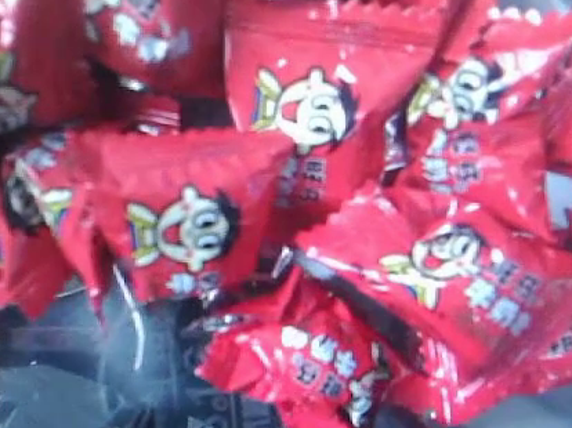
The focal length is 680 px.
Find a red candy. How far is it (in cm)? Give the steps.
Position in the image: (321, 71)
Opposite edges: (333, 1), (347, 198)
Size in the image = sqrt((347 - 333)^2 + (198 - 1)^2) = 197 px
Physical size ≈ 2.9 cm
Depth = focal length * physical size / size in the image = 680 * 2.9 / 197 = 10.0 cm
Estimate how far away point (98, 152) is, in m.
0.092
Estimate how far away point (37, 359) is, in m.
0.128
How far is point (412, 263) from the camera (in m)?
0.102
